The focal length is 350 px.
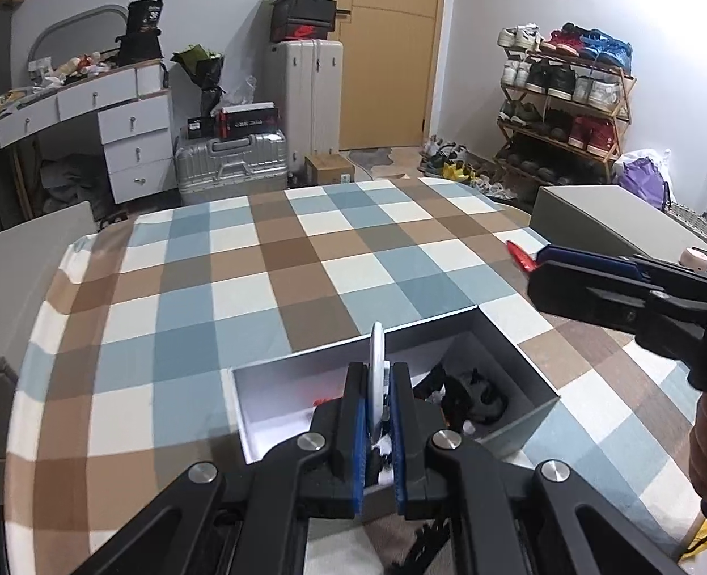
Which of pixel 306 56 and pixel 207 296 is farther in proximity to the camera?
pixel 306 56

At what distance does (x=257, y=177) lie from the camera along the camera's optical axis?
1.38 m

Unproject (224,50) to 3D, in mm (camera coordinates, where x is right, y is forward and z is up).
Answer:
(-740, 1517, 1310)

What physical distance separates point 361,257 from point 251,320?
154 millimetres

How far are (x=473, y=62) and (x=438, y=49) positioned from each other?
1.025 feet

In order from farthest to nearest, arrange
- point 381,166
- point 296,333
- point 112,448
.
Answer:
point 381,166 → point 296,333 → point 112,448

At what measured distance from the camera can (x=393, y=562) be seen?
6.07 inches

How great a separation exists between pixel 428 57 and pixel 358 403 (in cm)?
260.0

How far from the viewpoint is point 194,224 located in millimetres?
471

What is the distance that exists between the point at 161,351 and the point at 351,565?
0.24 metres

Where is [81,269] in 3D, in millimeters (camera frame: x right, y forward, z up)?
(-370, 367, 25)

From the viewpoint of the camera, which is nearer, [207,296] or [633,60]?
[207,296]

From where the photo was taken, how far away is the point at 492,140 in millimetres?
1941

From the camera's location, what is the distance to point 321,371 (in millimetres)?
223

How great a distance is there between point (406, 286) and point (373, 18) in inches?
85.76

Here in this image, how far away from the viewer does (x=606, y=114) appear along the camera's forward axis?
39.78 inches

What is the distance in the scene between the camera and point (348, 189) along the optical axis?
57.9 centimetres

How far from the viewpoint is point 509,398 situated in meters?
0.22

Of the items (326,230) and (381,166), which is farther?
(381,166)

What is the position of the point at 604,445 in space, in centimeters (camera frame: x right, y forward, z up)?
(20.1, 20.8, -12.9)

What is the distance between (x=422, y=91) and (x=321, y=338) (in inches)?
95.74

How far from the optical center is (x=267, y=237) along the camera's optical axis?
442 millimetres

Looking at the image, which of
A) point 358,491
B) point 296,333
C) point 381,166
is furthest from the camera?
point 381,166
